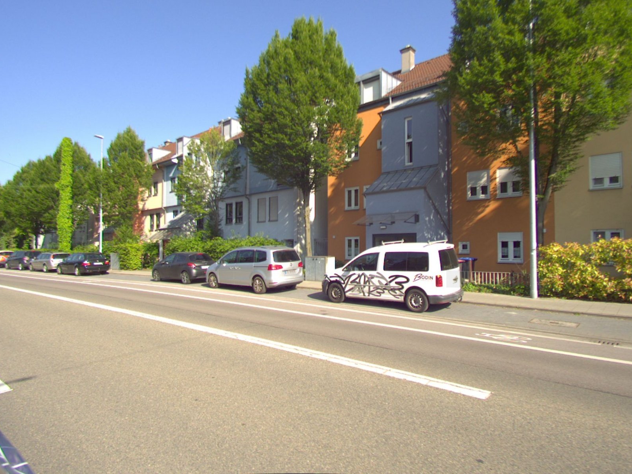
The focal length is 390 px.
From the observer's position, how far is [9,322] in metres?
8.08

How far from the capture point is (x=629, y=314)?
31.7ft

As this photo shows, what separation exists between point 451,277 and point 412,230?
251 inches

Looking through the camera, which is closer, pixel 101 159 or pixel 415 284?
pixel 415 284

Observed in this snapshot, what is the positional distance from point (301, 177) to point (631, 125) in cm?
1302

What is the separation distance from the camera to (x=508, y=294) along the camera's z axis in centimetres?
1296

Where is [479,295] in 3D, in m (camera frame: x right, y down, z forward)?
(5.45, 1.90, 13.41)

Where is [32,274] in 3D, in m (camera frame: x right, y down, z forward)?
(-22.12, 2.88, 29.91)

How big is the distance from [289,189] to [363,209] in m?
4.25

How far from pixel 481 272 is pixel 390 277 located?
8012 mm

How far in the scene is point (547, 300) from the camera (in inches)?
480

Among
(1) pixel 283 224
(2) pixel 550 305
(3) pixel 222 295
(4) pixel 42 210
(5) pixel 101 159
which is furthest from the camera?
(4) pixel 42 210

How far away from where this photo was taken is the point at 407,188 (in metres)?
17.2

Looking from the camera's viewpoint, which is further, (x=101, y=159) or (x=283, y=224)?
(x=101, y=159)

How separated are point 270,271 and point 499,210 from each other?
33.2ft

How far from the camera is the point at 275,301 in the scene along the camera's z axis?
1388cm

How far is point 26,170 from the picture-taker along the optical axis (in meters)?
40.9

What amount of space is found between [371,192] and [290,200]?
6981 mm

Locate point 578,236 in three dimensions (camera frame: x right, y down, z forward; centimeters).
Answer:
(986, -2, 1527)

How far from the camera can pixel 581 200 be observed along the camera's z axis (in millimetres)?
15224

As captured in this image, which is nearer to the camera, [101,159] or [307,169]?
[307,169]

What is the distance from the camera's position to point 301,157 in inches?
730

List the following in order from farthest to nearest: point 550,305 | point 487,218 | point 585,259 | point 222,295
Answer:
point 487,218
point 222,295
point 585,259
point 550,305
